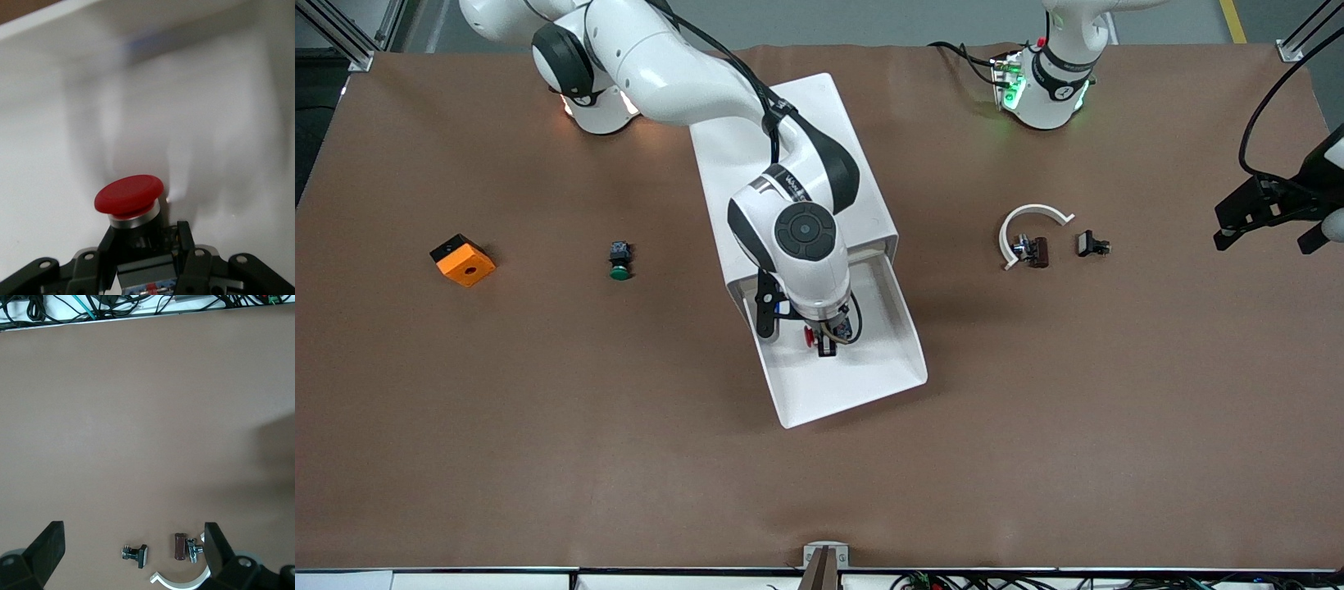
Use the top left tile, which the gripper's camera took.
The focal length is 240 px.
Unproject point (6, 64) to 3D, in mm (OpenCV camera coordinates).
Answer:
(-71, -42, 124)

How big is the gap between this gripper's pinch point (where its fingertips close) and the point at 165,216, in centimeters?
1.7

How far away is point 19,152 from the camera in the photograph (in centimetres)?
16.4

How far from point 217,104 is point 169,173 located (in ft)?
0.17

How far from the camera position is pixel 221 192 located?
15.4 cm

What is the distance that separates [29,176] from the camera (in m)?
0.17

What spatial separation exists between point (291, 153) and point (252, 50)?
0.222 feet

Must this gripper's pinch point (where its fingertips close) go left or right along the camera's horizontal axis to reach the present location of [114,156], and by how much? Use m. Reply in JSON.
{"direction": "left", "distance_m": 0.022}

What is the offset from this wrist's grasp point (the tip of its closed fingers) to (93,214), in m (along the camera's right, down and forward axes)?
(-0.038, -0.014, 0.004)

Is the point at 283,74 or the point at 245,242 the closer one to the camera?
the point at 283,74

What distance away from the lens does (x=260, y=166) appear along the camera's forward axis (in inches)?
5.80

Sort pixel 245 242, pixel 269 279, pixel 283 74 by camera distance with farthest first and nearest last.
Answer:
pixel 245 242 > pixel 283 74 > pixel 269 279

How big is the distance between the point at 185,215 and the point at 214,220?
20 millimetres

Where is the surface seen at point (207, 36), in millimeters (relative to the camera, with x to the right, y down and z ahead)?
(35, -65, 136)

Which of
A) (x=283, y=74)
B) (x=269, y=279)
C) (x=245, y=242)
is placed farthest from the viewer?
(x=245, y=242)

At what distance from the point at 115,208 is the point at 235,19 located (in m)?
0.12

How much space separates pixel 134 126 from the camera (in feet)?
0.50

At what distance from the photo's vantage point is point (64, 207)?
170mm

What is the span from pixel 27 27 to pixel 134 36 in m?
0.06

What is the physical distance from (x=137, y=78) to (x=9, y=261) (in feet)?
0.54

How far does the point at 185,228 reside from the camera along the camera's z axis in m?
0.15

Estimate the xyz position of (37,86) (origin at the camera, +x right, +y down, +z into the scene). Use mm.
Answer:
(-69, -38, 153)

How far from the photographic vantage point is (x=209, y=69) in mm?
139

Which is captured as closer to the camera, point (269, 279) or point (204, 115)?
point (269, 279)

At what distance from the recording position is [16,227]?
0.18 meters

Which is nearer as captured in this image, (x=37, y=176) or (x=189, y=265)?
(x=189, y=265)
